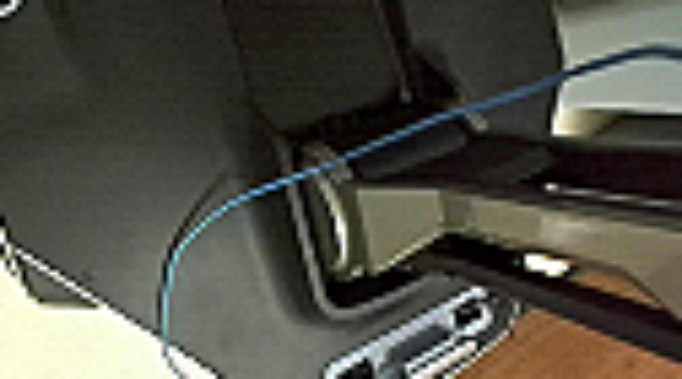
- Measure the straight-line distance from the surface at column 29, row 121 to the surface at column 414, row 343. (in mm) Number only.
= 421
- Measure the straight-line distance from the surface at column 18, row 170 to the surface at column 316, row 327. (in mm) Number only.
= 293
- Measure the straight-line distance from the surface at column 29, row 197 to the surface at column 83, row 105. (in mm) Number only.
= 85
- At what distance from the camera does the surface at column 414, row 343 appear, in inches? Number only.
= 20.9
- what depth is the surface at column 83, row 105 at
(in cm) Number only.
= 39.0
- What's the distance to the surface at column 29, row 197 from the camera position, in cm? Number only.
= 37.4
